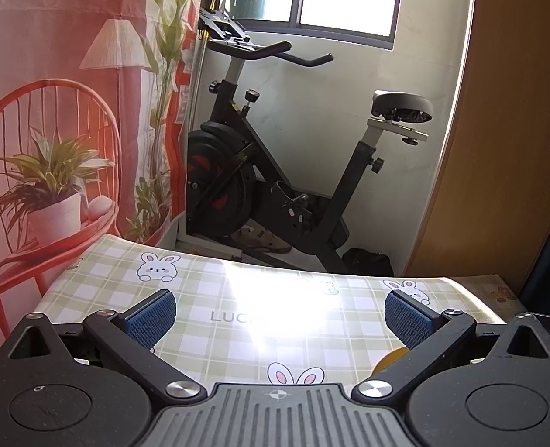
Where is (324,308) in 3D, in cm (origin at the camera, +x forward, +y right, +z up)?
(50.7, 7.9, -13.6)

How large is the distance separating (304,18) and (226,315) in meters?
1.41

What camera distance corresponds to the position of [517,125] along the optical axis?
0.52m

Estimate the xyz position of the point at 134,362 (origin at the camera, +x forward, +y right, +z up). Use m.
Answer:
(0.070, -0.035, -0.034)

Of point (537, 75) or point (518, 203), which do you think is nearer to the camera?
point (537, 75)

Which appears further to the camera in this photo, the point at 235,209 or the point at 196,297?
the point at 235,209

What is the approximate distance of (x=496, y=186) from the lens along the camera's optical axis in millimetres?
585

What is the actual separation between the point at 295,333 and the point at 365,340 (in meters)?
0.10

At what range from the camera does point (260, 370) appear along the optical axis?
1.263 ft

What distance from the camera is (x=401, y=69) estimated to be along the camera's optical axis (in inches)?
43.38

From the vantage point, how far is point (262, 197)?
1279 millimetres

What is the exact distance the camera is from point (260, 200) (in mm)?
1290

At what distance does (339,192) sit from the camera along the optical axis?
1108mm

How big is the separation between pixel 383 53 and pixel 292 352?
1.15 meters

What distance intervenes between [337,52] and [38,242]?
1217mm

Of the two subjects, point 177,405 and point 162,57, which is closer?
point 177,405

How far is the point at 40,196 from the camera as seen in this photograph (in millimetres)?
518

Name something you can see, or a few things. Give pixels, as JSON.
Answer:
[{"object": "plate", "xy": [390, 359]}]
